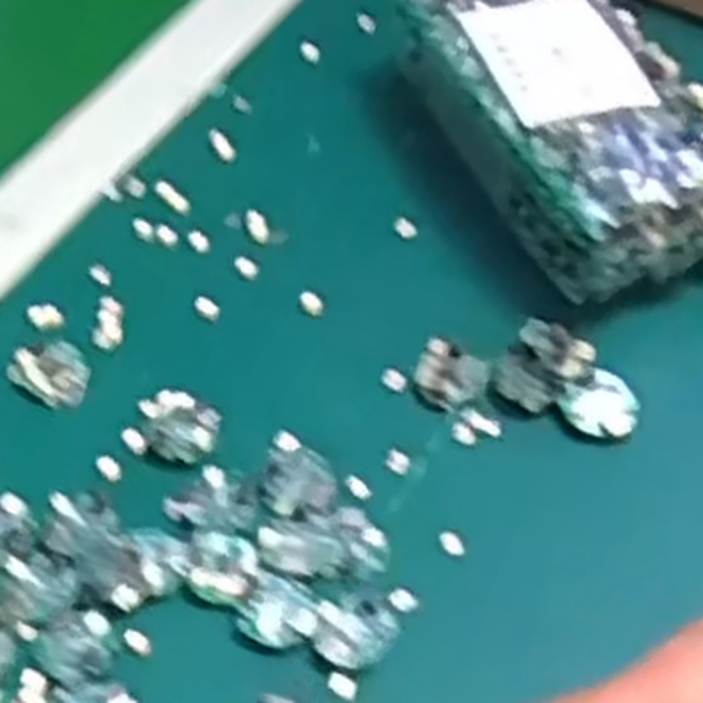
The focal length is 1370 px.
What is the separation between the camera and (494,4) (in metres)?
0.537

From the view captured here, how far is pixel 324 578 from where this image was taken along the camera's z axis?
435 millimetres

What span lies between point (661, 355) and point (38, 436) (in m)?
0.219

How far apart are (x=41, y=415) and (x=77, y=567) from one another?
0.226ft

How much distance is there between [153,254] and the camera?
52.7 centimetres

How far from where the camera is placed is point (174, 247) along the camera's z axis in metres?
0.529

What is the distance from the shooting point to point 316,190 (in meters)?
0.549

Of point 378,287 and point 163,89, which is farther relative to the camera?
point 163,89

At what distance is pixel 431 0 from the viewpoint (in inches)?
21.55

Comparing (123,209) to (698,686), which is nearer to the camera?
(698,686)

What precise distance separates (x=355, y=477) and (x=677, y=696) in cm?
19.7

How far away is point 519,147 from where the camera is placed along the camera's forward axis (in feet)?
1.617

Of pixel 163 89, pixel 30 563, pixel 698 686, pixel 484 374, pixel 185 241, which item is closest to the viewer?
pixel 698 686

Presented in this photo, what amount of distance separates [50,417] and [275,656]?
0.124 m

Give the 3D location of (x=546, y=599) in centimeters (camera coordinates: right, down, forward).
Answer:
(6.1, 7.9, 44.9)

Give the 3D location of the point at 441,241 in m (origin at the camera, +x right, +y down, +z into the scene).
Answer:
(0.034, -0.042, 0.526)

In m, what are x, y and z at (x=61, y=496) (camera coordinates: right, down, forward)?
(-0.096, 0.048, 0.449)

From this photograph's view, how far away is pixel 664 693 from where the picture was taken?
0.277 m

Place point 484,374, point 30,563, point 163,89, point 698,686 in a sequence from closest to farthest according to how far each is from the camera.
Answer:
point 698,686 → point 30,563 → point 484,374 → point 163,89

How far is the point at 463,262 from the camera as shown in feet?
1.688

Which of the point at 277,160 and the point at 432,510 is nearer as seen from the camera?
the point at 432,510

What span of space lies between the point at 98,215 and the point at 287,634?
0.671 feet

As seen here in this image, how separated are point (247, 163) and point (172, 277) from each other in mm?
67
